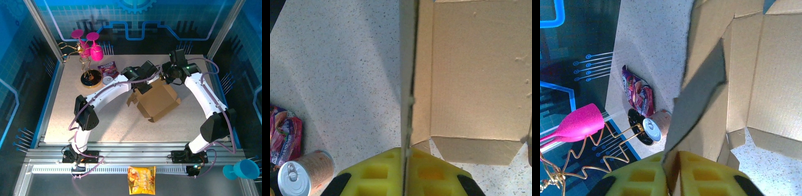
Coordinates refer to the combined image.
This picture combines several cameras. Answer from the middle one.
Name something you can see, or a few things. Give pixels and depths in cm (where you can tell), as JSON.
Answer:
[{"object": "box floor", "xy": [476, 77], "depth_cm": 22.9}, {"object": "upright side wall", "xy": [407, 60]}]

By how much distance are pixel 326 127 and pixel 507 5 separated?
37.2 cm

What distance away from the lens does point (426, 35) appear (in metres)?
0.237

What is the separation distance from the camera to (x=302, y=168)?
11.02 inches

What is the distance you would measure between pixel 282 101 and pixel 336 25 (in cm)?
22.0

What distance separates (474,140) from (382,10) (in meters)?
0.276

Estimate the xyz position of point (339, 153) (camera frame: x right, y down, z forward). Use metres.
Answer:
(-0.127, 0.113, 0.331)

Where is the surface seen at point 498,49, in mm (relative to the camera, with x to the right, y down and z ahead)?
(133, -66, 218)

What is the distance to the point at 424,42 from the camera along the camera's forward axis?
0.239 meters

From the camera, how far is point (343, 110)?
0.327 m

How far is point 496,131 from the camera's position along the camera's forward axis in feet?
0.764

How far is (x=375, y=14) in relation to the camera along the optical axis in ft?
1.002

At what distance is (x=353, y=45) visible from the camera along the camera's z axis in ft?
1.051

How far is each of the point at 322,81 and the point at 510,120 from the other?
34.8 centimetres

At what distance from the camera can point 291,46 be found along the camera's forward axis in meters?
0.370

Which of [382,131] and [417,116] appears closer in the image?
[417,116]

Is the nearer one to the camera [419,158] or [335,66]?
[419,158]

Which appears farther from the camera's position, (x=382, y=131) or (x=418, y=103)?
(x=382, y=131)
